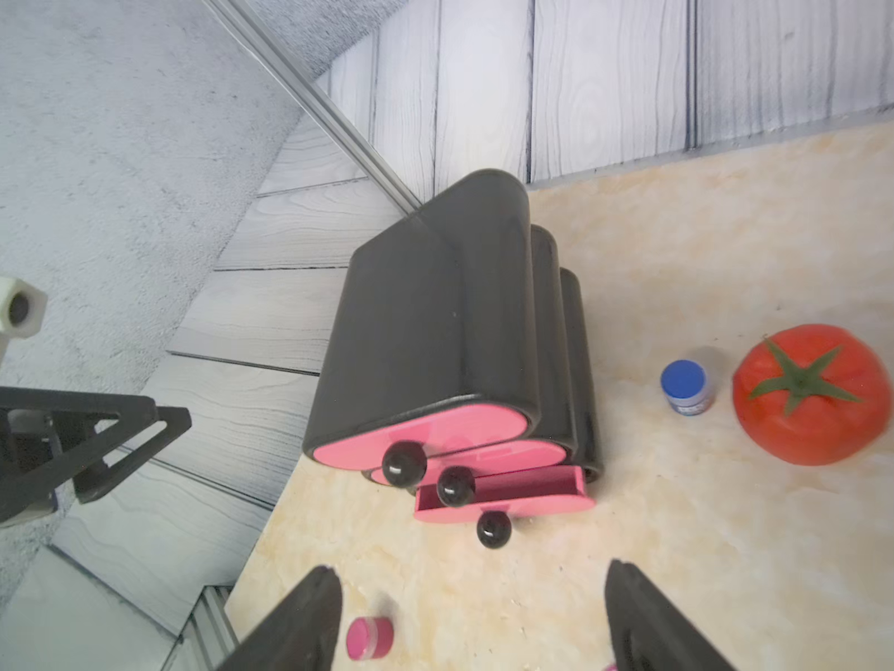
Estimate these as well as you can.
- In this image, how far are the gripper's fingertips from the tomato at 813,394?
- 22.6 cm
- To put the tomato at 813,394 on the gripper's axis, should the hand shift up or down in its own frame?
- down
